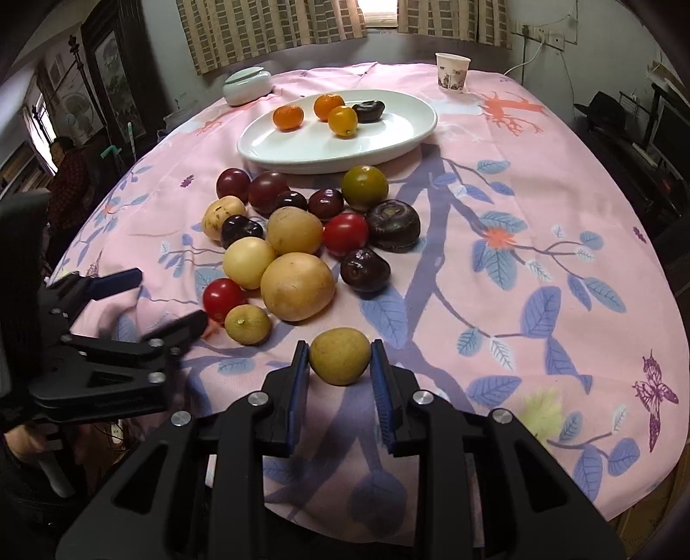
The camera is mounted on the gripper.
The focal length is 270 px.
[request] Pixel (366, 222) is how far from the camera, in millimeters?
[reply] The camera is 191 mm from pixel (366, 222).
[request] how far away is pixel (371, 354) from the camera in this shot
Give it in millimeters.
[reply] I'd say 111 mm.
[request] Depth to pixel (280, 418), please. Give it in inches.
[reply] Looks like 2.7 in.
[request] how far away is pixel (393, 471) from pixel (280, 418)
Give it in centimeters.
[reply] My estimate is 6.1 cm.
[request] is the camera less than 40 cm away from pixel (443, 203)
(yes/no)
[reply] Yes.
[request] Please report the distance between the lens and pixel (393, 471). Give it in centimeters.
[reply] I'd say 9.1 cm.
